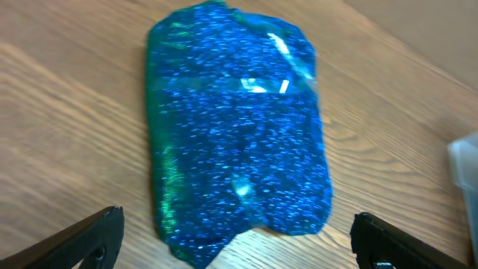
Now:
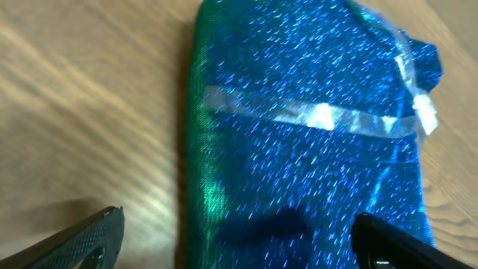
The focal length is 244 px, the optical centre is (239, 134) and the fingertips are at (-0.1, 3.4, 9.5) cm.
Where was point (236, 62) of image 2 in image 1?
[174, 62]
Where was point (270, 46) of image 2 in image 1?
[196, 51]
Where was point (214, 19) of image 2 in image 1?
[155, 40]
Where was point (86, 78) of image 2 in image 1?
[85, 87]
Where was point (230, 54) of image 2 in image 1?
[169, 58]
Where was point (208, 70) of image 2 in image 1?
[155, 68]
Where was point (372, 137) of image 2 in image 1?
[276, 94]
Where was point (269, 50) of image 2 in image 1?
[195, 53]
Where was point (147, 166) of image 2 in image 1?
[127, 133]
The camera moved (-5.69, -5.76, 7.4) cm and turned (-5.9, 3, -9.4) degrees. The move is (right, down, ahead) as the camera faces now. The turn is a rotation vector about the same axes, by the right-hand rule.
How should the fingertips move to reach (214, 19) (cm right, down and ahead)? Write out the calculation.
In image 1: (155, 40)
Lens distortion: small
Corrected for the turn = (155, 40) rotated by (5.9, -3, 9.4) degrees = (156, -7)
Shift in x = 156 − 214 = -58 px
Pixels from centre = 156 − 239 = -83 px
Depth = (focal length × move right − pixels from centre × move ahead) ÷ shift = (244 × (-5.69) − (-83) × 7.4) ÷ (-58) = (-1388.36 − (-614.2)) ÷ (-58) = -774.16 ÷ (-58) = 13.3 cm
Right of the camera = (x − centre x) × depth ÷ focal length = (214 − 239) × 13.3 ÷ 244 = -1.4 cm
Down from the camera = (y − centre y) × depth ÷ focal length = (19 − 134) × 13.3 ÷ 244 = -6.3 cm
From the fingertips = (right, down, depth) − fingertips = (-1.4, -6.3, 13.3) − (-0.1, 3.4, 9.5) = (-1.3, -9.7, 3.8) cm
Is that point where the fingertips would close? no
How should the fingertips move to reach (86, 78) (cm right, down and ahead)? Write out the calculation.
In image 1: (85, 87)
Lens distortion: small
Corrected for the turn = (85, 87) rotated by (5.9, -3, 9.4) degrees = (74, 31)
Shift in y = 31 − 78 = -47 px
Pixels from centre = 31 − 134 = -103 px
Depth = (focal length × move down − pixels from centre × move ahead) ÷ shift = (244 × (-5.76) − (-103) × 7.4) ÷ (-47) = (-1405.44 − (-762.2)) ÷ (-47) = -643.24 ÷ (-47) = 13.7 cm
Right of the camera ≈ -8.7 cm
Down from the camera ≈ -3.3 cm
From the fingertips = (right, down, depth) − fingertips = (-8.7, -3.3, 13.7) − (-0.1, 3.4, 9.5) = (-8.6, -6.7, 4.2) cm
Is that point where the fingertips would close? no
